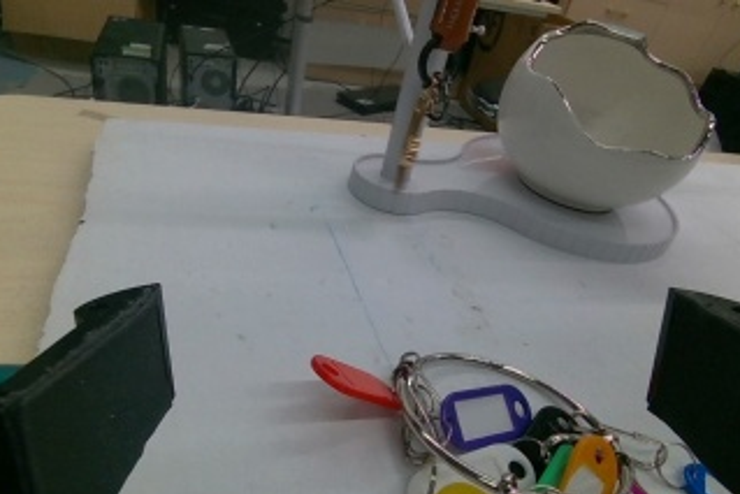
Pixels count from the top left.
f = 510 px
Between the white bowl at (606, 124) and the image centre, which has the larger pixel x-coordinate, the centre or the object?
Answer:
The object.
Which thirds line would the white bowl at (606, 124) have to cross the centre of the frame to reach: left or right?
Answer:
Left.
